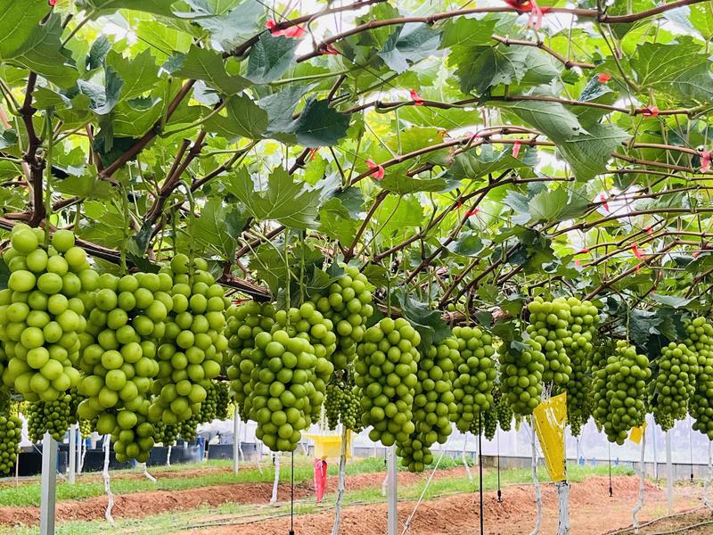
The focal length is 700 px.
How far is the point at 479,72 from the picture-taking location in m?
1.75

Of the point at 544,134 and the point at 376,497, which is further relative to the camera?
the point at 376,497

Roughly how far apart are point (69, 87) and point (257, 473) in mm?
16204

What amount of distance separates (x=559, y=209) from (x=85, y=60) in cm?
167

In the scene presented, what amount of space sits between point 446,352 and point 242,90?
135cm

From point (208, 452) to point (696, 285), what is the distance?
21.1 meters

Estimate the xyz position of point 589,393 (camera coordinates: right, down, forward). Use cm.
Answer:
(145, 78, 435)

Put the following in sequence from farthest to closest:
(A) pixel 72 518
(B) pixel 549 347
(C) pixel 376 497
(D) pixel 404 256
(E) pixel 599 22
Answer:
(C) pixel 376 497 → (A) pixel 72 518 → (B) pixel 549 347 → (D) pixel 404 256 → (E) pixel 599 22

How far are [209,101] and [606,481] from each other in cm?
1756

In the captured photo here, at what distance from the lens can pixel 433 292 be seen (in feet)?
10.7

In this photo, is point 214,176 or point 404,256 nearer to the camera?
point 214,176

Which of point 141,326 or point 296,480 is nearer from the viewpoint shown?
point 141,326

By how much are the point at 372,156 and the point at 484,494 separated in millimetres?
12374

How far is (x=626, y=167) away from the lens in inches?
107

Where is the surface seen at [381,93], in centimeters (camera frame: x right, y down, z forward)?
(6, -45, 182)

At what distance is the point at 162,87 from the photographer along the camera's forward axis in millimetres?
1608

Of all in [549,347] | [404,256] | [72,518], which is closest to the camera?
[404,256]

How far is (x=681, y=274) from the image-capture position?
14.1 feet

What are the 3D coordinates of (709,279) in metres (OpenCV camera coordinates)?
(1.96, 0.07, 3.88)

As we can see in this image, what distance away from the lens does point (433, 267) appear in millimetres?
2863

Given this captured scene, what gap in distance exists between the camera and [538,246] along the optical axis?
275 centimetres

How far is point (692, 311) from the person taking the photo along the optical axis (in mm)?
3930

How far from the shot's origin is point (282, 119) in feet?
5.03
